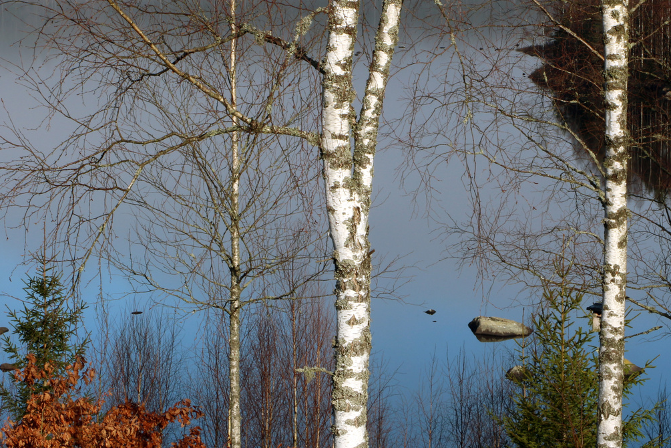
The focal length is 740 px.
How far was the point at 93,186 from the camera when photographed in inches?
186

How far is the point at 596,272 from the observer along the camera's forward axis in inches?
311

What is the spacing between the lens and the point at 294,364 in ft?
61.8

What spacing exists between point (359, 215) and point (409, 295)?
26.9 metres

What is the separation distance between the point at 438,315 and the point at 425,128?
23174mm

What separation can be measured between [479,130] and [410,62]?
2.27 ft

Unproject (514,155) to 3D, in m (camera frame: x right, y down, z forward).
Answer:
(1.57, -0.60, 6.43)

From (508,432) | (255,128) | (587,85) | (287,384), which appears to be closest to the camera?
(255,128)

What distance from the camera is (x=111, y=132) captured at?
15.9 feet

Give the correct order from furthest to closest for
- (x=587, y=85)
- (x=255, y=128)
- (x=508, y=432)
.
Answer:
(x=508, y=432) → (x=587, y=85) → (x=255, y=128)

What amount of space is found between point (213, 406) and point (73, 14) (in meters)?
19.3

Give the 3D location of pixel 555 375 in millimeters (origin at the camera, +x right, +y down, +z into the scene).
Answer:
(3409, 2329, 11466)

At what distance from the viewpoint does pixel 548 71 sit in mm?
8327

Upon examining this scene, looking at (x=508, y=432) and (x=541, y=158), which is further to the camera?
(x=508, y=432)

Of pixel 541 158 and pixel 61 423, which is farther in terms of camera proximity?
pixel 61 423

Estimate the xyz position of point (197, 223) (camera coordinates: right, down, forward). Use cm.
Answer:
(-191, -1, 1024)

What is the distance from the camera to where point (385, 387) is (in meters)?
21.2

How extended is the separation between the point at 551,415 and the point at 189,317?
23797mm

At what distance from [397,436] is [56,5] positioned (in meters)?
19.2

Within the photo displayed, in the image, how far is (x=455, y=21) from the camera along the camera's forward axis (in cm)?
495

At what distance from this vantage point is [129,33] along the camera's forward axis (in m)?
4.56

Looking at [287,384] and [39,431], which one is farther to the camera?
[287,384]

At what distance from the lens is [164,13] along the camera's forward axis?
14.2ft
